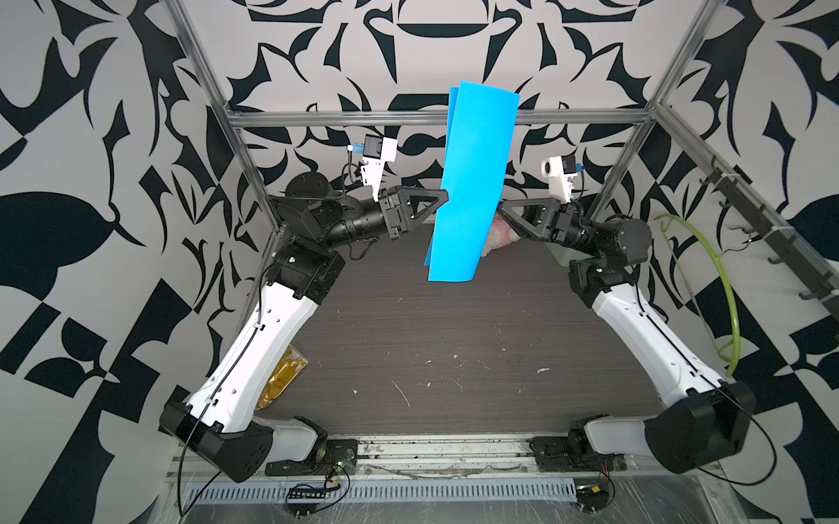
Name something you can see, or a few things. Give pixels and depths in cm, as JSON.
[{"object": "white slotted cable duct", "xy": [207, 495], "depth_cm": 70.7}]
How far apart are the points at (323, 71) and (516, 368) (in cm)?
92.7
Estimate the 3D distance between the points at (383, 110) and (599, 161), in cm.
70.8
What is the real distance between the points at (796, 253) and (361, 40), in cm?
96.6
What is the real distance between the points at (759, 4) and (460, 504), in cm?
119.4
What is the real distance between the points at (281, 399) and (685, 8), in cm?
133.9
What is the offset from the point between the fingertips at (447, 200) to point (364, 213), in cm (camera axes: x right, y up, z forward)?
-12.3, -2.4, -3.1
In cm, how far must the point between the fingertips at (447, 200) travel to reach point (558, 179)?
18.8
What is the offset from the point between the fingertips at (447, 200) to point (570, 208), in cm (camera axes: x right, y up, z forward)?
18.9, -1.2, 0.0
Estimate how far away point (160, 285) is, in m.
0.724
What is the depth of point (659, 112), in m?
0.892
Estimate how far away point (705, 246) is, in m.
0.719
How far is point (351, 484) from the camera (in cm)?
70.9
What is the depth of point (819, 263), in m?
0.546
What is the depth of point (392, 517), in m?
0.689
